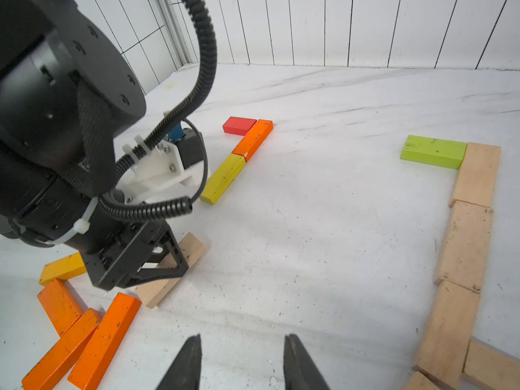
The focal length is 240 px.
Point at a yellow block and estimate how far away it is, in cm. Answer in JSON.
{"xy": [231, 167], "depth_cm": 36.8}
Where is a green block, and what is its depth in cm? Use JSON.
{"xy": [439, 152], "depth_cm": 28.4}
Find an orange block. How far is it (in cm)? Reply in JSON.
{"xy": [90, 369], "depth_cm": 24.1}
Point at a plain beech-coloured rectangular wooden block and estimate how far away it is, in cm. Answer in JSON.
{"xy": [462, 260], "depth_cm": 21.0}
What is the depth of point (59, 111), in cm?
12.2
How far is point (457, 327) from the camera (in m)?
0.18
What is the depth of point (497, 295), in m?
0.20
